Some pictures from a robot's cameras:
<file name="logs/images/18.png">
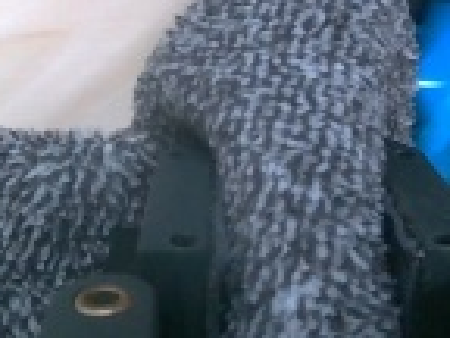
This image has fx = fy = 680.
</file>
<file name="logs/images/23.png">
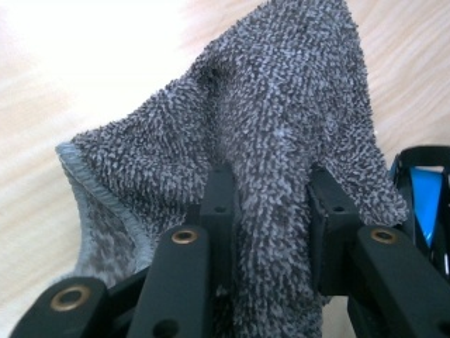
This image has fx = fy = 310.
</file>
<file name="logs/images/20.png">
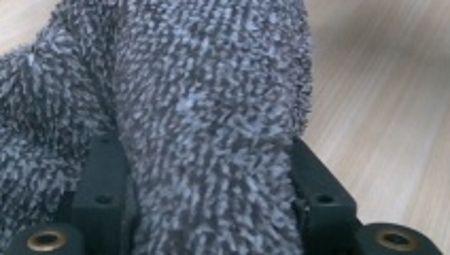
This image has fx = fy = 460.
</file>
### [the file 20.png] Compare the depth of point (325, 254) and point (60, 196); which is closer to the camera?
Point (325, 254).

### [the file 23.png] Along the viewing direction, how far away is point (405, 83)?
7.6 inches.

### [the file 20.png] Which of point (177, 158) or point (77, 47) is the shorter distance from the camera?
Point (177, 158).

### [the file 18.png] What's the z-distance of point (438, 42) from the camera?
6.2 inches.

